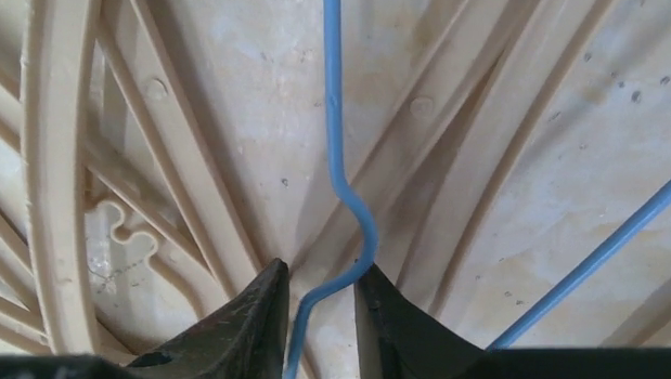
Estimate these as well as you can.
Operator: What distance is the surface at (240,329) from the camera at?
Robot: 87 mm
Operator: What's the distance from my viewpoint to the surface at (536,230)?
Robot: 150 mm
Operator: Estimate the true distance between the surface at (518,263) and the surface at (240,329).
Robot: 105 mm
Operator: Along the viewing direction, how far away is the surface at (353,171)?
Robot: 149 mm
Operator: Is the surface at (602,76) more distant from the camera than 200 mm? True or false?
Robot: false
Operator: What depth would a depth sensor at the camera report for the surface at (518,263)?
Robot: 156 mm
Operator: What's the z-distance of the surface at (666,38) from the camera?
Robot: 121 mm
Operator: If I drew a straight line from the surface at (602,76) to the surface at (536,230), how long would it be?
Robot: 50 mm
